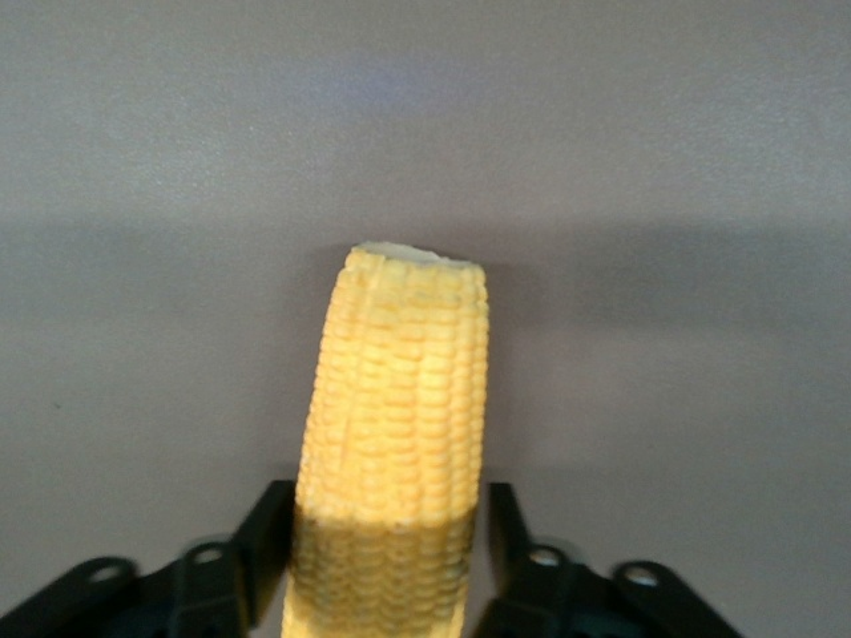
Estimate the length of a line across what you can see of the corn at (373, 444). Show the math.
Physical size ~ 4.5 cm
Opposite edges: (304, 437), (482, 456)
Size in pixels = sqrt((482 - 304)**2 + (456 - 437)**2) = 179 px
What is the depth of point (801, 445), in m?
0.157
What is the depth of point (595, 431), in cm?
15.9
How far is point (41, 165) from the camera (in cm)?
15.0
